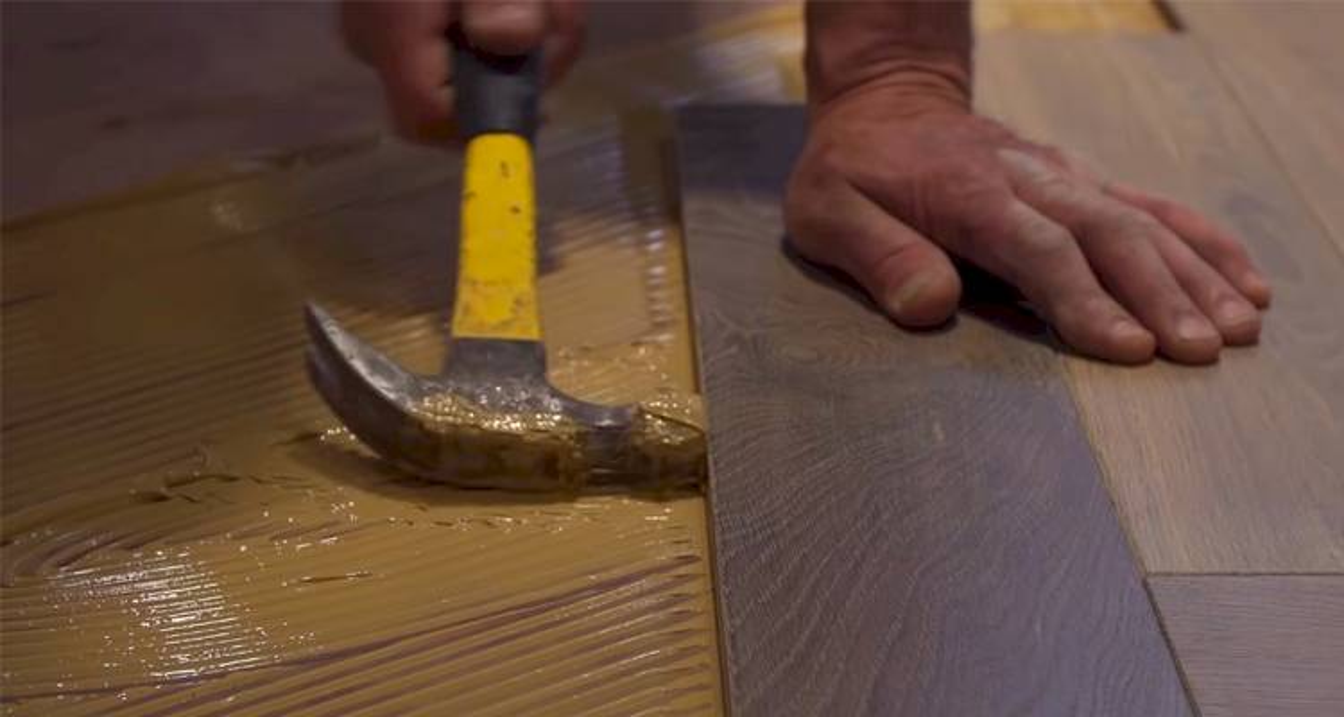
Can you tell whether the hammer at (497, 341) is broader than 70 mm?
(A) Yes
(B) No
(A)
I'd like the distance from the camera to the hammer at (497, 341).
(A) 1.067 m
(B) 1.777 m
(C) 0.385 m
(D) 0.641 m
(D)
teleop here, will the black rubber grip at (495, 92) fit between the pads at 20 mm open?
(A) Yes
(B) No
(B)
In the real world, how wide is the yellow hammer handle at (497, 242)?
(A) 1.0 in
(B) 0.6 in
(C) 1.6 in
(A)
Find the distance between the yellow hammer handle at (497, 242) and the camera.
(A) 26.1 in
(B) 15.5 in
(A)
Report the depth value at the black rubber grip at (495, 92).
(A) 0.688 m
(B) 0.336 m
(A)
